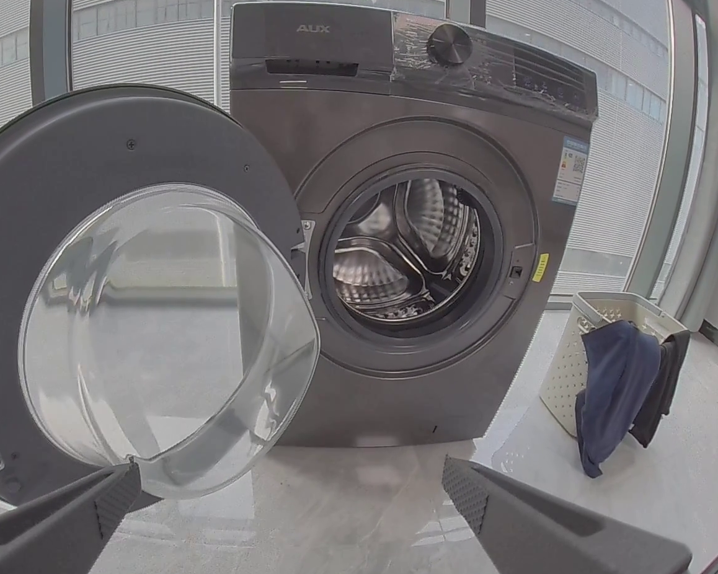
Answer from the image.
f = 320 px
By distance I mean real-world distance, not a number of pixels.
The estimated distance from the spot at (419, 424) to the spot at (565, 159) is 60.4 cm.
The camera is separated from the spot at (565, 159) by 50.0 cm.
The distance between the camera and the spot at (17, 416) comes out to 14.2 cm.
